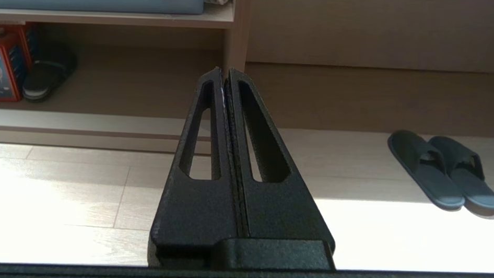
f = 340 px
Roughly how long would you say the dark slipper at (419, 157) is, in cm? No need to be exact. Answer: 27 cm
